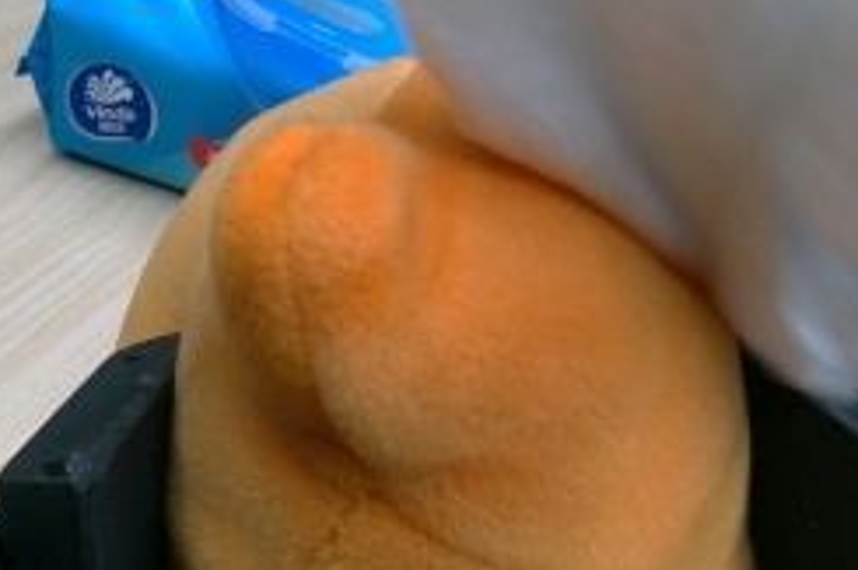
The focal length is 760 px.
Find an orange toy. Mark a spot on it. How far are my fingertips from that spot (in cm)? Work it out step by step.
Where the fingertips would meet: pixel (454, 376), depth ~ 11.2 cm
Orange toy: pixel (432, 491), depth ~ 6.4 cm
Forward = object depth - fingertip depth = 6.4 - 11.2 = -4.8 cm
Right of the fingertips ~ -0.6 cm
Down from the fingertips ~ 0.7 cm
Straight-line distance = sqrt(forward**2 + right**2 + down**2) = sqrt((-4.8)**2 + (-0.6)**2 + 0.7**2) = 4.9 cm
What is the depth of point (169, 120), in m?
0.257
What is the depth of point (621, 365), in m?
0.067
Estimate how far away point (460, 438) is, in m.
0.063
